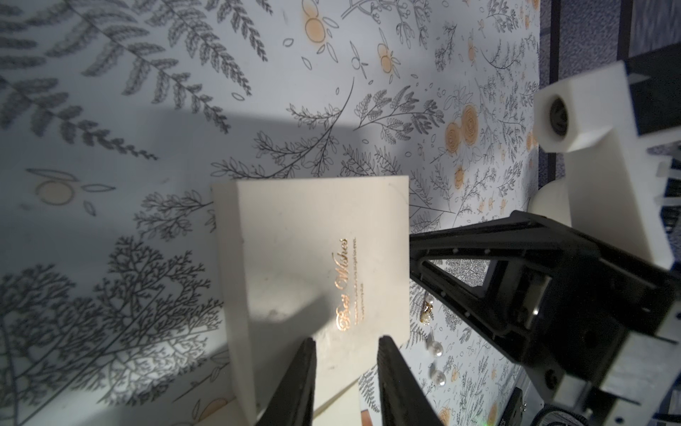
Robot hand: nearer to the flowery table cloth at (x=157, y=98) or to the cream jewelry box at (x=313, y=238)?
Answer: the cream jewelry box
